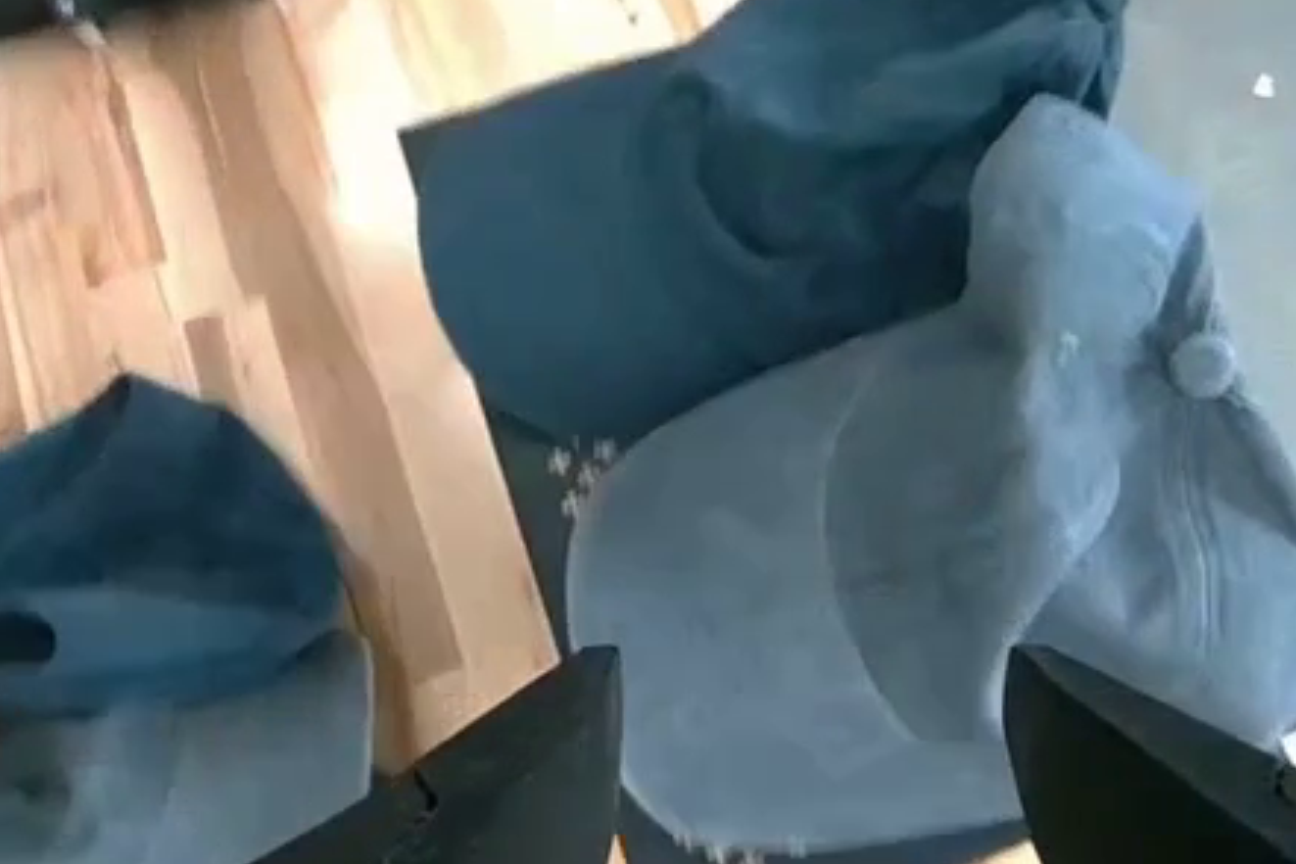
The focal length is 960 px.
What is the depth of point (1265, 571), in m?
0.229
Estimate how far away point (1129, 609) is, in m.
0.223
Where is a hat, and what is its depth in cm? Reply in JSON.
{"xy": [991, 486], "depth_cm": 22.4}
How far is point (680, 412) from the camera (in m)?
0.318
